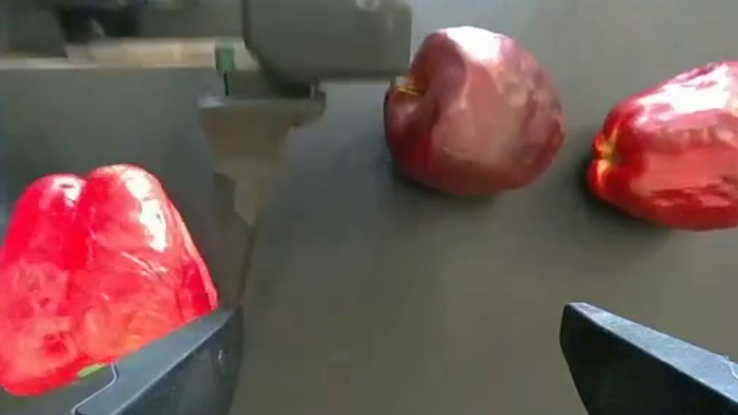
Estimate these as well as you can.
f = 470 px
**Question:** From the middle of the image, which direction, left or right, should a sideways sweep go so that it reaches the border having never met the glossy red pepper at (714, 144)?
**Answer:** left

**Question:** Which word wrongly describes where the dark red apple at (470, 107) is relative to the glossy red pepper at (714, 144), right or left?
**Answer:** right

